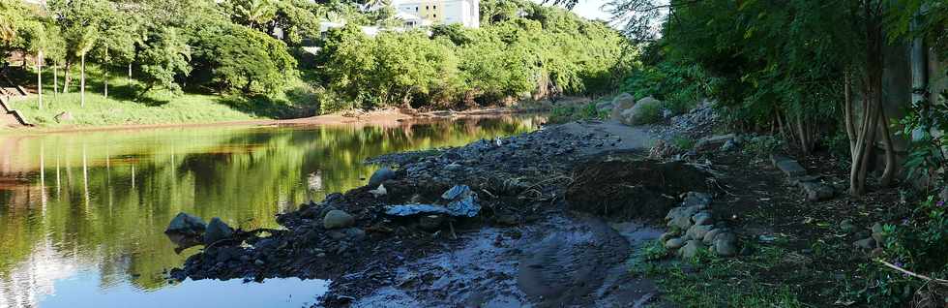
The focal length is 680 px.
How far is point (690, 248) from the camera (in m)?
6.035
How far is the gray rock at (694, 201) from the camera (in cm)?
800.0
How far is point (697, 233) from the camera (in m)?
6.430
